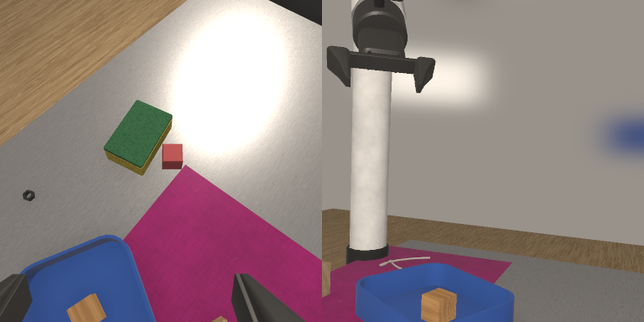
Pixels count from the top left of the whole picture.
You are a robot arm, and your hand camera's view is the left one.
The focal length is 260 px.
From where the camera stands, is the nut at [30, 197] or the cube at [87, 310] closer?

cube

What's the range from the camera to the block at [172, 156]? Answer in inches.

16.8

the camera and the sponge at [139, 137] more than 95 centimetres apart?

Nope.

